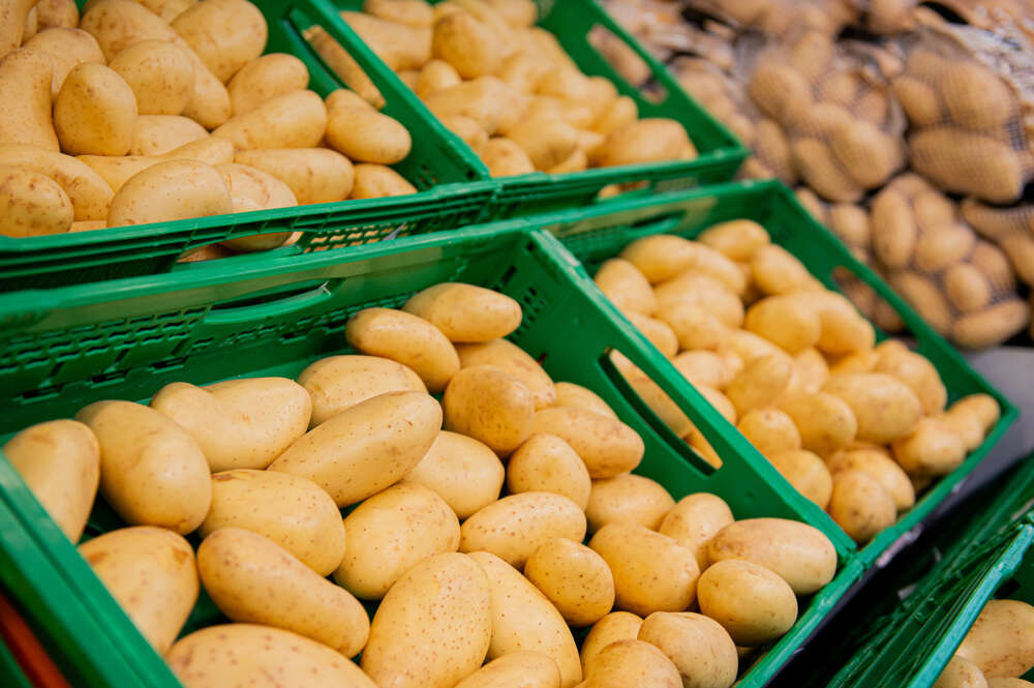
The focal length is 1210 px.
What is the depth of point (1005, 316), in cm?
148.3
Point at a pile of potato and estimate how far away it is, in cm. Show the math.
Location: (794, 372)
Edge pixels: (624, 251), (940, 475)
Size in pixels = √((940 - 624)² + (475 - 251)²) = 387 px
Real size ≈ 39.6 cm
Distance from the camera = focal length · real size / size in pixels = 1210 · 39.6 / 387 = 123.8 cm
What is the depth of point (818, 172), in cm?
154.5
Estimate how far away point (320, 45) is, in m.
1.191
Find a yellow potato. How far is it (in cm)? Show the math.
Location: (278, 590)
Edge pixels: (198, 548), (365, 637)
Size in pixels = √((365 - 198)² + (637 - 548)²) = 189 px
Real size ≈ 12.2 cm
Distance from the camera = focal length · real size / size in pixels = 1210 · 12.2 / 189 = 78.1 cm
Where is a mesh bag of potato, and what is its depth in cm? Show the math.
Location: (829, 114)
Edge pixels: (778, 46), (881, 184)
Size in pixels = √((881 - 778)² + (184 - 46)²) = 172 px
Real size ≈ 22.0 cm
Distance from the camera = focal length · real size / size in pixels = 1210 · 22.0 / 172 = 154.8 cm
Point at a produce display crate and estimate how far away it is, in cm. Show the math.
Location: (821, 264)
Edge pixels: (627, 202), (978, 462)
Size in pixels = √((978 - 627)² + (462 - 202)²) = 437 px
Real size ≈ 49.9 cm
Distance from the camera = focal length · real size / size in pixels = 1210 · 49.9 / 437 = 138.2 cm
